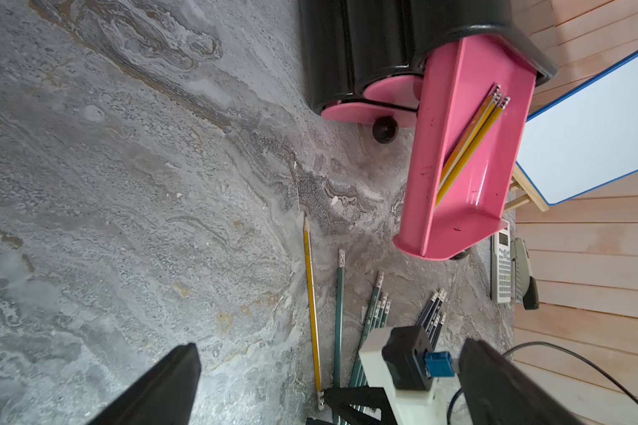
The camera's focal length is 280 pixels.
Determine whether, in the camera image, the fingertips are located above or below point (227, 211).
The fingertips appear below point (227, 211) in the camera image.
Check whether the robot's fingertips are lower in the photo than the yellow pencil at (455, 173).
Yes.
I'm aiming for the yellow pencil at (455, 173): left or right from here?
Confirmed: right.
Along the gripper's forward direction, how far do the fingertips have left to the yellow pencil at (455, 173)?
6.8 in more.
